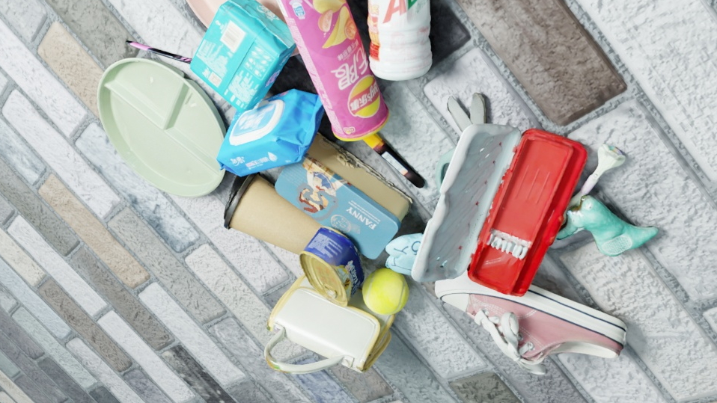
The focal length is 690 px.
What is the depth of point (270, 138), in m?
0.844
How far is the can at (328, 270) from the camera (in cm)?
93.6
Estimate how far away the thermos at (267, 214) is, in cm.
97.1
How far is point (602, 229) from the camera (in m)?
0.753
